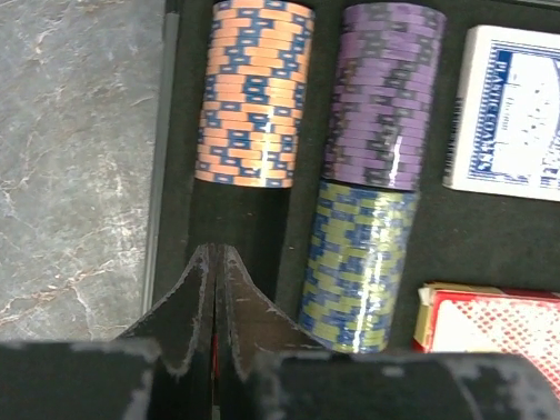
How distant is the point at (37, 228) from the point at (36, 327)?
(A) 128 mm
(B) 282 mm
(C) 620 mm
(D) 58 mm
D
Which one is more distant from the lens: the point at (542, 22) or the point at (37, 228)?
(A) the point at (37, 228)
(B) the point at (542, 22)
A
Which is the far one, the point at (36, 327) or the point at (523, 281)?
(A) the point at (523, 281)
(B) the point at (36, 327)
B
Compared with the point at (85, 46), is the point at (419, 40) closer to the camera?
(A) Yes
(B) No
A
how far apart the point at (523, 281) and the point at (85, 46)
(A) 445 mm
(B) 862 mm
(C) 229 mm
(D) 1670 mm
C
